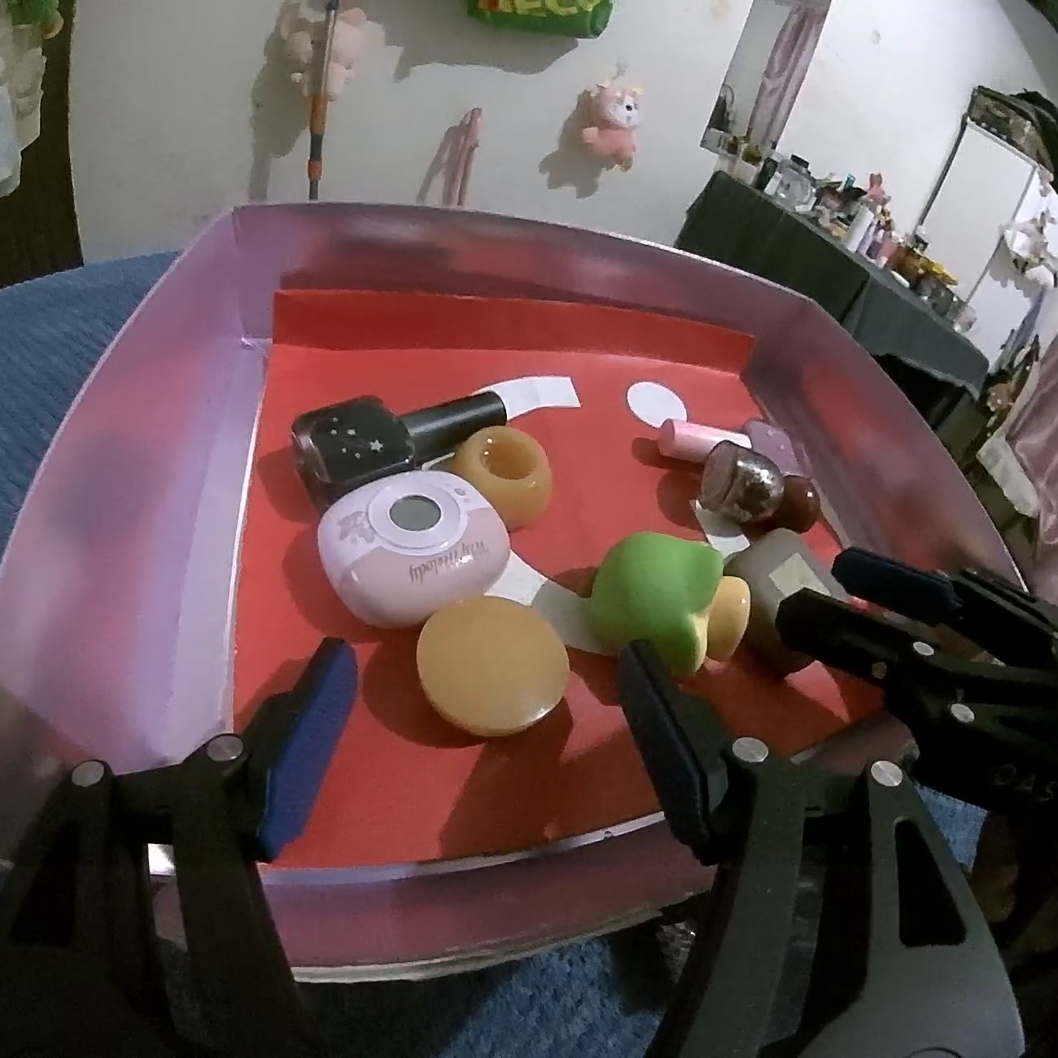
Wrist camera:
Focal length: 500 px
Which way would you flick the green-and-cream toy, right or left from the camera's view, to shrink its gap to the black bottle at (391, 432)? left
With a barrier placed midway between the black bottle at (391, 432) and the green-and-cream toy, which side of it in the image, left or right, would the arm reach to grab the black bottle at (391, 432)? left
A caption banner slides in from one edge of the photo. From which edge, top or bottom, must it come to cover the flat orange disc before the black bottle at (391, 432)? bottom
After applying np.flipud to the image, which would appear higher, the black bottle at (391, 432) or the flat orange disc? the flat orange disc
